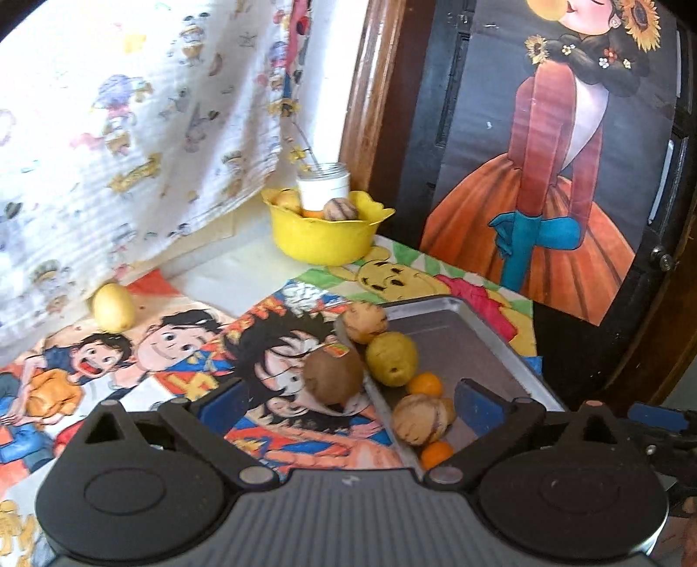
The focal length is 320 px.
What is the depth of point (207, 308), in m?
0.389
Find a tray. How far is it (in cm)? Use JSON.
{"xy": [456, 345], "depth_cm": 39.9}
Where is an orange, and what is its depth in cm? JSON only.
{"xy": [427, 382], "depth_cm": 30.6}
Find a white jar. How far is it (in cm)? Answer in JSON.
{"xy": [325, 184], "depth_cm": 46.4}
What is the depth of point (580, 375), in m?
0.836
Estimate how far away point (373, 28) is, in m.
0.459
